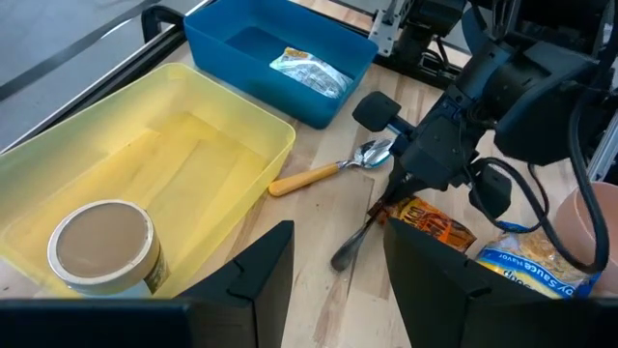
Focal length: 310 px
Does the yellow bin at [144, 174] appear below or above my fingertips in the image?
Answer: Above
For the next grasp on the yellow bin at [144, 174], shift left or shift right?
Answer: Left
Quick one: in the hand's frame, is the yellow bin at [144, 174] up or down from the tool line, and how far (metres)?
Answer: Down by 0.064 m
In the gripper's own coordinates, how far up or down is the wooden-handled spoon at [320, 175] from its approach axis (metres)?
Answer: Down by 0.080 m
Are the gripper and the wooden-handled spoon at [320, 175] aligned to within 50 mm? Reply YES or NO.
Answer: NO
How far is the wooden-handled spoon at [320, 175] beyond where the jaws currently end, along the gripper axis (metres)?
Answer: 0.282 m
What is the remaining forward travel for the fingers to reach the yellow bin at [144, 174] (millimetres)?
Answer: 240 mm
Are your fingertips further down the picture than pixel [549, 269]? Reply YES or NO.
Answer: NO
